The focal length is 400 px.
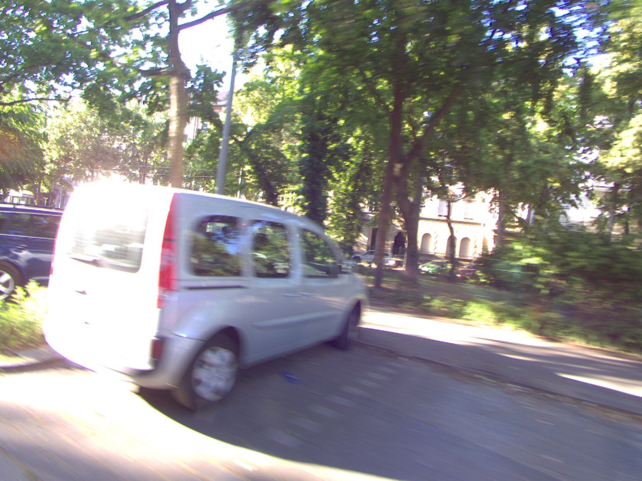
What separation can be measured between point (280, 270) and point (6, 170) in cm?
2823

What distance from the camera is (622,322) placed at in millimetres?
7615

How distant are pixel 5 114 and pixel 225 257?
30165 mm

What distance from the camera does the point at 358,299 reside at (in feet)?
18.5

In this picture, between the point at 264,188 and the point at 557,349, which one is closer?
the point at 557,349

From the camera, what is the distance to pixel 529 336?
788 cm

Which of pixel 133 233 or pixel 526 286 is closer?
pixel 133 233

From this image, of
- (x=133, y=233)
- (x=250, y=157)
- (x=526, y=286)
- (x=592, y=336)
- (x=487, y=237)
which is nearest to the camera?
(x=133, y=233)

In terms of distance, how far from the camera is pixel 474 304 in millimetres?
8742

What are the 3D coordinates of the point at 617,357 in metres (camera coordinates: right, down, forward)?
(5.03, 1.92, 6.89)

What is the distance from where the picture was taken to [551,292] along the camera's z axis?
354 inches

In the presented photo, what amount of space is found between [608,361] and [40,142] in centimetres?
3954

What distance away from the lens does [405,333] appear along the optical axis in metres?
6.74

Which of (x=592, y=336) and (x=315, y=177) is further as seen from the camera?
(x=315, y=177)

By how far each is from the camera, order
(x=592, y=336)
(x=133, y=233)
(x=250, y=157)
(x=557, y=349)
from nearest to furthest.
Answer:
(x=133, y=233)
(x=557, y=349)
(x=592, y=336)
(x=250, y=157)

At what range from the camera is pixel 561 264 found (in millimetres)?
8163

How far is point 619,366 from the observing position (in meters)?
6.21

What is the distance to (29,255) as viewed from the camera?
5.97m

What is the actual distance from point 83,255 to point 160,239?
2.46 ft

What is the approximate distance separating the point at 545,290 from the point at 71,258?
870 centimetres

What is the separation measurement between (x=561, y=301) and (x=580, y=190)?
27.5 meters

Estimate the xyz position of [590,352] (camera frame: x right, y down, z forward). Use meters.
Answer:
(4.64, 1.88, 6.98)

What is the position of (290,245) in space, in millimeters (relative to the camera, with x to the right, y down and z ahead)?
(-330, 54, 4210)
